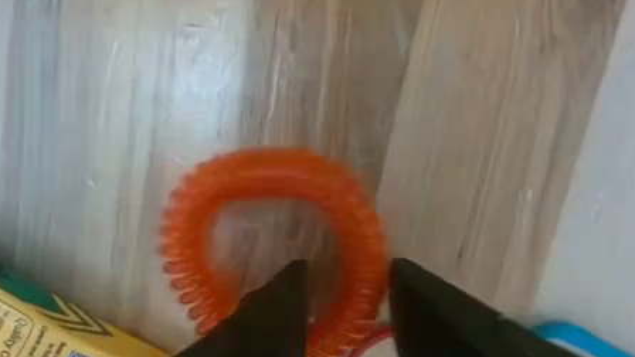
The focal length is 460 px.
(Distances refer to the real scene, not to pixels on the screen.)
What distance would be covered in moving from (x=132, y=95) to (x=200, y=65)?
17 mm

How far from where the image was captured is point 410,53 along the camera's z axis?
0.102m

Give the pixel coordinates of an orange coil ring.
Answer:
[272,237]

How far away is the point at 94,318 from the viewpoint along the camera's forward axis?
10.7 cm

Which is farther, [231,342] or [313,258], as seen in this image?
[313,258]

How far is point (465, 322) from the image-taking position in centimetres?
7.2

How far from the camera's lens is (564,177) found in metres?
0.106

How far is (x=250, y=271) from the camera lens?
0.349 feet

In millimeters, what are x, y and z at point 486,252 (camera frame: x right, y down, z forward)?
(40, 18, 108)

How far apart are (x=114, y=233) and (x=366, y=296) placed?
0.061 metres

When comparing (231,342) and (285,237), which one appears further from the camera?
(285,237)

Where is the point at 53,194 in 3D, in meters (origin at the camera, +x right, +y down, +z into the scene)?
(-0.062, 0.004, 0.106)

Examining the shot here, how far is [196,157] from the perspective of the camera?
10.5cm

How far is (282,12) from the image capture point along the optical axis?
0.101 m

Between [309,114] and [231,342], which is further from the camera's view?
[309,114]

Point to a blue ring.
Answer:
[580, 346]

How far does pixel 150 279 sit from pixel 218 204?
2.6 centimetres

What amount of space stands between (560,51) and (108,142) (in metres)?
0.103

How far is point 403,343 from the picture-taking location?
0.092 meters
